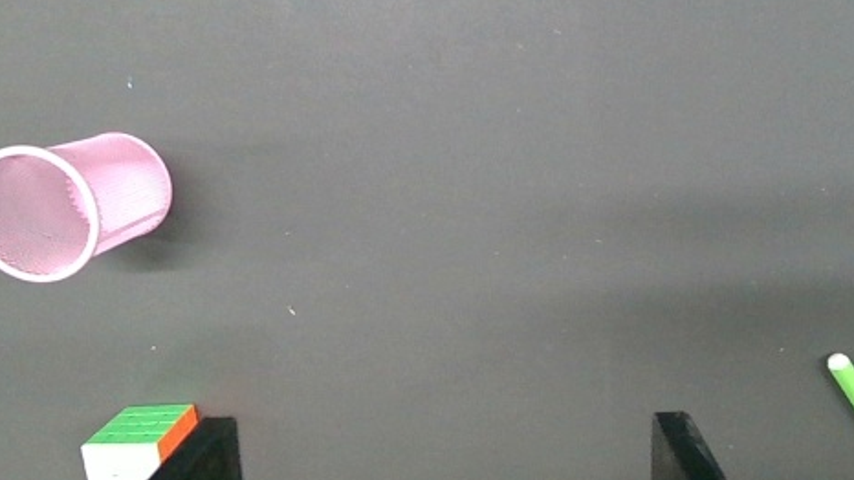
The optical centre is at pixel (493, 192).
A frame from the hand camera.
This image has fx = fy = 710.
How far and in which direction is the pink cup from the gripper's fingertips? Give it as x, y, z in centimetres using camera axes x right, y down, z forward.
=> (-29.1, -5.2, 33.0)
